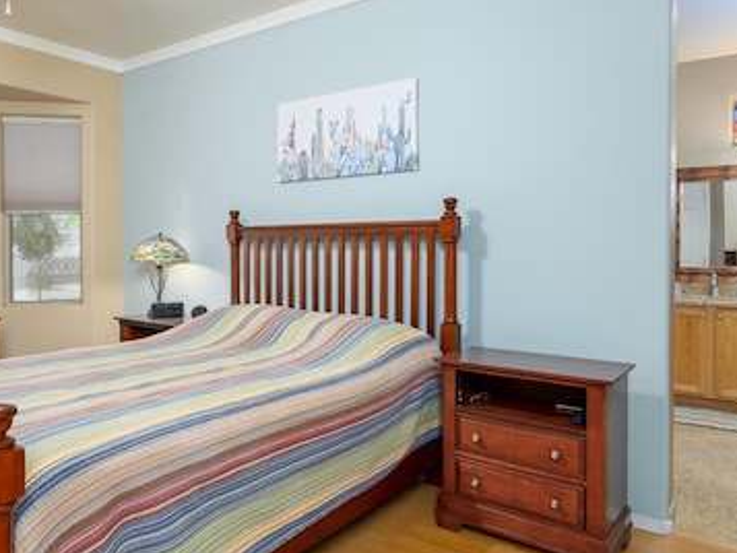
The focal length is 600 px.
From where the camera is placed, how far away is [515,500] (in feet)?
8.26

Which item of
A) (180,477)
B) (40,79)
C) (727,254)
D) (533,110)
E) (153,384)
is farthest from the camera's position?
(727,254)

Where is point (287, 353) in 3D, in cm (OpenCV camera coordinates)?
(-39, 36, 288)

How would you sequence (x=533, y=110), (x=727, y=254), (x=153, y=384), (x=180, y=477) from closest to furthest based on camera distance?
1. (x=180, y=477)
2. (x=153, y=384)
3. (x=533, y=110)
4. (x=727, y=254)

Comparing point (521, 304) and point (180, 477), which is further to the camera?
point (521, 304)

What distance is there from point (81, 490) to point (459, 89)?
251cm

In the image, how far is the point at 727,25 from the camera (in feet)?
13.7

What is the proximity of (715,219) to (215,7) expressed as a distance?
409 cm

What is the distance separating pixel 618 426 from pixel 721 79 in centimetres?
370

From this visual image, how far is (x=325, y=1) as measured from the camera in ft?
11.5

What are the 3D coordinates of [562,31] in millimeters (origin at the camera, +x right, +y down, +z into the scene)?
(890, -1136, 2809)

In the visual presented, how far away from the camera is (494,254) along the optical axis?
3.07 m

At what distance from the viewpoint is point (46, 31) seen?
3864 millimetres

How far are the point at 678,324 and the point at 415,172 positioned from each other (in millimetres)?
2724

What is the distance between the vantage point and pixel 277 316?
10.7ft

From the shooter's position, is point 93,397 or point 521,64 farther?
point 521,64

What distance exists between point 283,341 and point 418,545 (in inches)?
43.7

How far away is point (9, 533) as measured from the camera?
131 centimetres

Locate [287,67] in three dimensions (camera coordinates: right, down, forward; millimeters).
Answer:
(-515, -1327, 3717)

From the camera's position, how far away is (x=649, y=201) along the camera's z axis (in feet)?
8.68

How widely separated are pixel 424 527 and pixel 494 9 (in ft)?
8.03

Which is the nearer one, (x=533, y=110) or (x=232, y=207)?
(x=533, y=110)

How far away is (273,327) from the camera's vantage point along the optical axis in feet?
10.4
